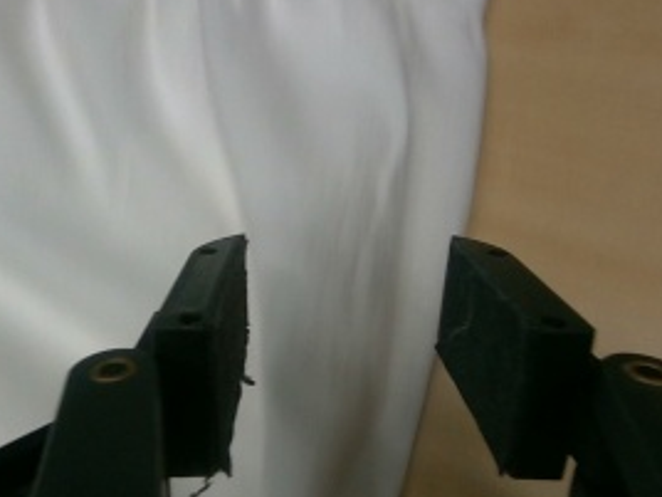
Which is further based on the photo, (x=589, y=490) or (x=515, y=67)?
(x=515, y=67)

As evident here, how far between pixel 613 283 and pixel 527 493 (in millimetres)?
64

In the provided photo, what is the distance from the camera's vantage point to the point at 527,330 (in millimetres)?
73

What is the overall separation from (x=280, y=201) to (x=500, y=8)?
133mm

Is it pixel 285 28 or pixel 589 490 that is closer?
pixel 589 490

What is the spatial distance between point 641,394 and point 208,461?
5.6cm

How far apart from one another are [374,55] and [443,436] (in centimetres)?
14.7

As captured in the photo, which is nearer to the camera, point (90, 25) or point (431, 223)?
point (431, 223)

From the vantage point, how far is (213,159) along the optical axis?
7.72 inches

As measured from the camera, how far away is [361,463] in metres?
0.15

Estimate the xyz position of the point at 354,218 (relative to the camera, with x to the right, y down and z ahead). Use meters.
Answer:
(0.007, -0.010, 0.179)

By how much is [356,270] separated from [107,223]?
0.303 feet

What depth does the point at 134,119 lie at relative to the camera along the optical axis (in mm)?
211

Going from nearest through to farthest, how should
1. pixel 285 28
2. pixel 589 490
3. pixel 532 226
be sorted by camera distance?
pixel 589 490 < pixel 532 226 < pixel 285 28

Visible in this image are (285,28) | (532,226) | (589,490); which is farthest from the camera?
(285,28)

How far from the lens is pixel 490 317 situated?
3.29 inches

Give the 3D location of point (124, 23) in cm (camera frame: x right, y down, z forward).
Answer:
(-9.8, -10.6, 24.8)

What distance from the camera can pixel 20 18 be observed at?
0.27 metres

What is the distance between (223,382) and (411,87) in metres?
0.17

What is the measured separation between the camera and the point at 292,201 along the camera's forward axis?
185 millimetres

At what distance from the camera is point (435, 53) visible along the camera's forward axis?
0.730 feet

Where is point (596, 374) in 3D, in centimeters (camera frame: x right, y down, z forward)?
(3.4, 1.6, 7.1)

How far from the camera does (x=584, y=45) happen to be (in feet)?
0.71
